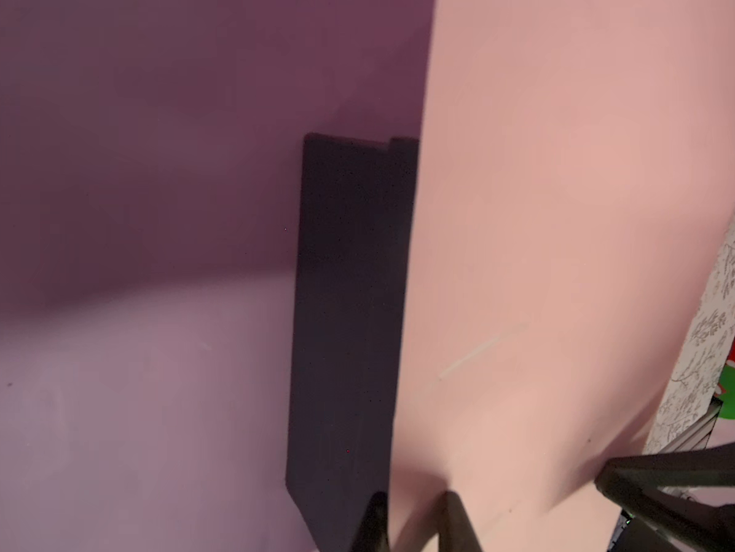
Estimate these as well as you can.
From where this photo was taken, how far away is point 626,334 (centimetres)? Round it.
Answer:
11 centimetres.
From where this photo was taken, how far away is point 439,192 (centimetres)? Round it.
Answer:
6 centimetres.
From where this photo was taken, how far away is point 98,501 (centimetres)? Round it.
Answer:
13 centimetres.
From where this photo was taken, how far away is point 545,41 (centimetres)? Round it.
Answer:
6 centimetres.
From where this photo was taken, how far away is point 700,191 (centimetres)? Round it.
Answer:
10 centimetres.
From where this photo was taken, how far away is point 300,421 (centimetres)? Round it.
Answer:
15 centimetres.
